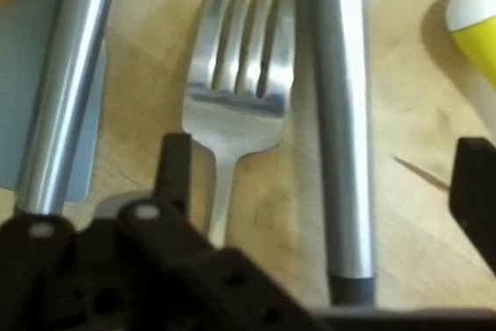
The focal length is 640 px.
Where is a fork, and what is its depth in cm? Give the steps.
Position in the image: (241, 62)
Opposite edges: (185, 93), (286, 110)
Apparent size = √((286 − 185)² + (110 − 93)²) = 102 px
Actual size ≈ 4.0 cm
Depth = focal length × actual size / apparent size = 640 × 4.0 / 102 = 25.1 cm
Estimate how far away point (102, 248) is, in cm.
11.8
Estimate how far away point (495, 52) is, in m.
0.240
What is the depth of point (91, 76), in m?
0.255
